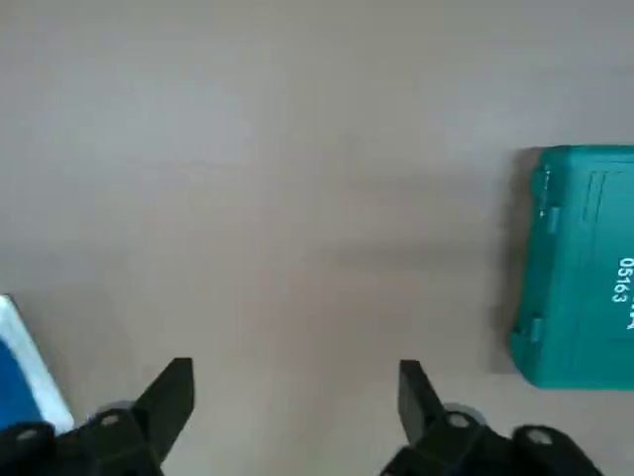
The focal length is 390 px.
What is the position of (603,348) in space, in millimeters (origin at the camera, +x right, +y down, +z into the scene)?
(392, 144, 524)

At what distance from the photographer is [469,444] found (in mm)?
90

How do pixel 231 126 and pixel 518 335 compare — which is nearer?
pixel 231 126

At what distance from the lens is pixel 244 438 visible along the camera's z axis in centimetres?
63.2

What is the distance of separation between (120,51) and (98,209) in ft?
0.695

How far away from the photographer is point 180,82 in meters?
0.500

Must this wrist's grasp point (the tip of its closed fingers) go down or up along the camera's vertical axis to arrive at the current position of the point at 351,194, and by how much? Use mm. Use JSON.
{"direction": "up", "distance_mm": 119}

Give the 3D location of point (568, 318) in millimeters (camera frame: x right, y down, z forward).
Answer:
(337, 102, 515)

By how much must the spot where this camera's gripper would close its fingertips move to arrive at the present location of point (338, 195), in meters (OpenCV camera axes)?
(0.036, -0.117, 0.383)

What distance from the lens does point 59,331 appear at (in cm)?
57.5

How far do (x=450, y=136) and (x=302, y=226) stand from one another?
23.8 cm

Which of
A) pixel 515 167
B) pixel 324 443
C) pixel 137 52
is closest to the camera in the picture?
pixel 137 52

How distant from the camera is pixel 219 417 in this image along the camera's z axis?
0.621m

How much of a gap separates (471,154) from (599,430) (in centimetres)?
53.4

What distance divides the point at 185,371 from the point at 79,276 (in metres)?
0.500

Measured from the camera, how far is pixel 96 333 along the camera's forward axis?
0.579 m

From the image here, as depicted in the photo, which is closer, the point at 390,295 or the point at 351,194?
the point at 351,194

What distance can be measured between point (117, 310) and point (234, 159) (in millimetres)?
289

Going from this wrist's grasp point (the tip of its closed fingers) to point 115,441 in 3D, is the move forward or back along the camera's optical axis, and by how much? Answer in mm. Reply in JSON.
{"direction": "back", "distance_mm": 66}

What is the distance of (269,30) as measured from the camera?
1.603 ft

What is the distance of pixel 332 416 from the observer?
626 millimetres

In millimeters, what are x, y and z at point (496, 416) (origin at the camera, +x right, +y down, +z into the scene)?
(297, 289, 635)

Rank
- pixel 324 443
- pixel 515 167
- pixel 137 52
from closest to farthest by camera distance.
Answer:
pixel 137 52
pixel 515 167
pixel 324 443

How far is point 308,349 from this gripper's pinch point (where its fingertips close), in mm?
454

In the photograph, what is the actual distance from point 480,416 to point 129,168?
0.664 metres

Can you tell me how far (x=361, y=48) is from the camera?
49.7cm
